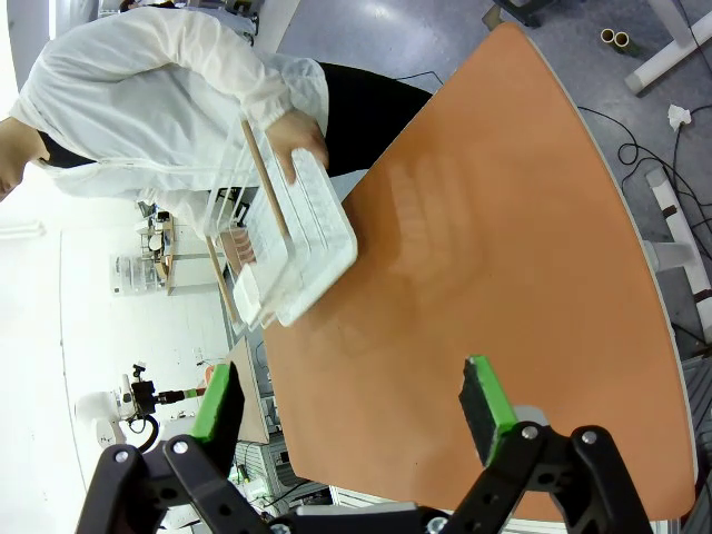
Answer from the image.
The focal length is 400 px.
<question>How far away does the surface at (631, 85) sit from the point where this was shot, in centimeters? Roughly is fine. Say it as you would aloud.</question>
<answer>Eighty-eight centimetres</answer>
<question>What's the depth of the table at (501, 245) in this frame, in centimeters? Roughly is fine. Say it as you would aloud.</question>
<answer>Forty-eight centimetres</answer>
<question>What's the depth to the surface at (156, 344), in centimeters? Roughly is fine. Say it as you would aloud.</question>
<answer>Three hundred sixty-one centimetres</answer>
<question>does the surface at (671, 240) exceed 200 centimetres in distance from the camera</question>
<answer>No</answer>
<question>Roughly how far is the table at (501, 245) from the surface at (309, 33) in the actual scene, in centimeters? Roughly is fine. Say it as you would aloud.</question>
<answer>Three hundred eighteen centimetres</answer>
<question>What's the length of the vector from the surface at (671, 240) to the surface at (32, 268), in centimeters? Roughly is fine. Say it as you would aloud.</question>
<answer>Four hundred sixty-six centimetres</answer>
